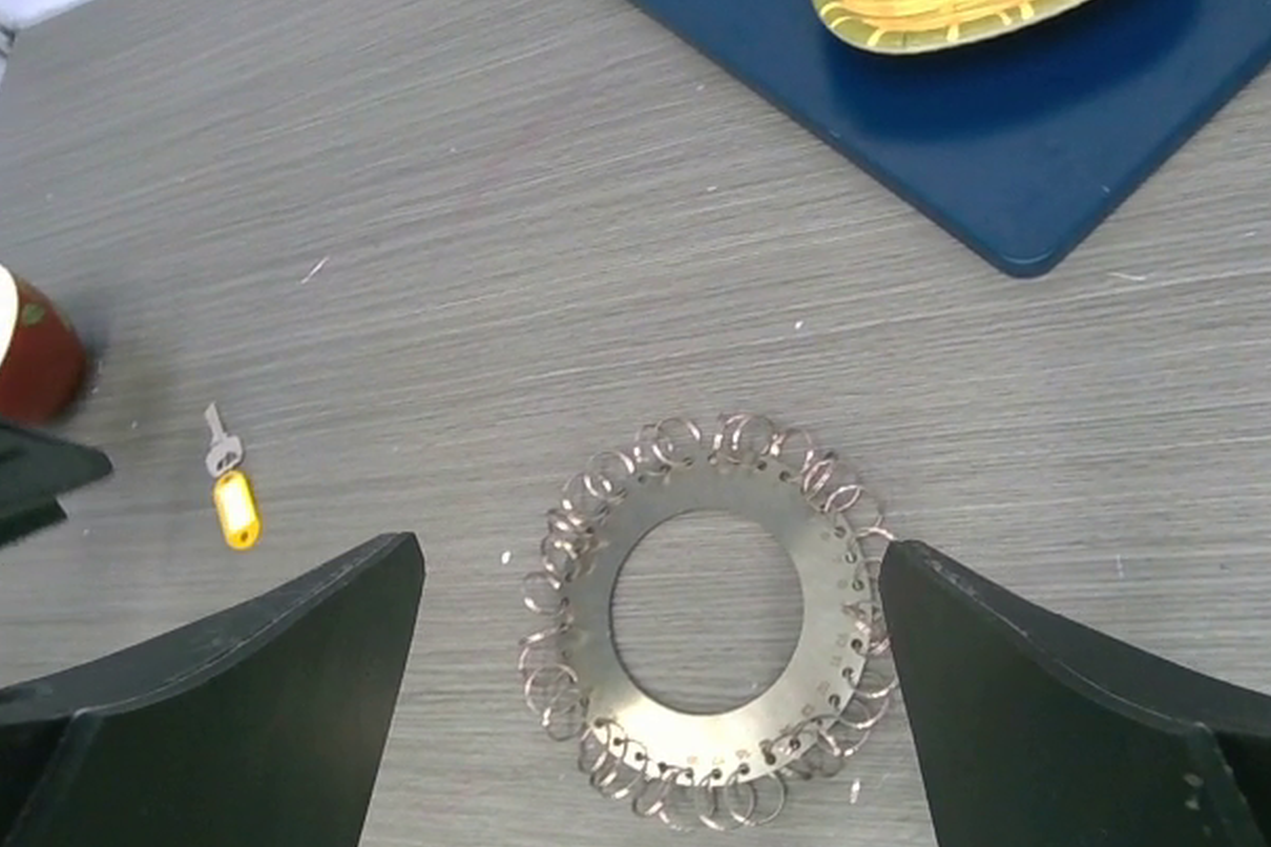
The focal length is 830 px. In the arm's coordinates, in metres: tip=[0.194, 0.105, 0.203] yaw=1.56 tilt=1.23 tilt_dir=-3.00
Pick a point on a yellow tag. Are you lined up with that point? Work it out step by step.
Yellow tag: at (234, 503)
Going straight down, the gripper lands at: (851, 656)
Offset right in the picture: about -0.337 m
Offset up in the picture: about 0.093 m
Picture right, in the arm's axes = (cos(yaw), sin(yaw)) = (cos(1.56), sin(1.56)) = (0.011, 1.000)
Picture up, in the arm's axes = (-sin(yaw), cos(yaw)) = (-1.000, 0.011)
Move = offset right * picture right + offset up * picture up = -0.337 * (0.011, 1.000) + 0.093 * (-1.000, 0.011) = (-0.097, -0.336) m
Goal = tip + move = (0.194, 0.105) + (-0.097, -0.336) = (0.097, -0.231) m
Length of the move = sqrt((-0.097)^2 + (-0.336)^2) = 0.350 m
Lined up (within 0.02 m)? 0.350 >= 0.02, so no
